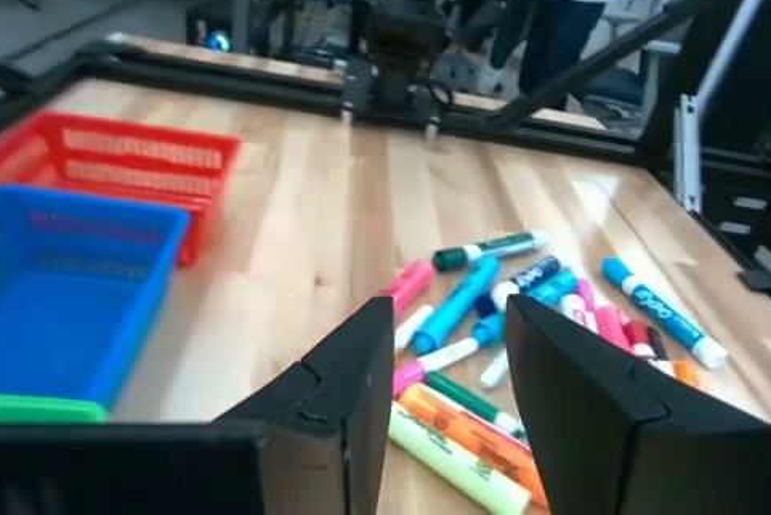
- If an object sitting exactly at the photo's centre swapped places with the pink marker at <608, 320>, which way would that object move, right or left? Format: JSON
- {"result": "right"}
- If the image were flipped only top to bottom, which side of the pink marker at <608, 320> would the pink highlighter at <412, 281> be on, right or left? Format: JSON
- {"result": "left"}
